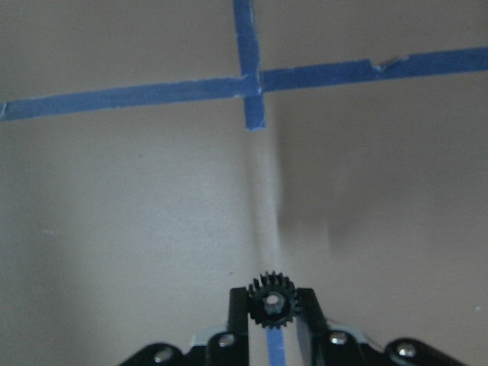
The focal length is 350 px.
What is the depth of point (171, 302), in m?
0.211
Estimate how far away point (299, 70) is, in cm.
16.4
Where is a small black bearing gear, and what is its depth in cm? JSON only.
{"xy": [273, 296], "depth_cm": 14.7}
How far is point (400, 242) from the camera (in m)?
0.180
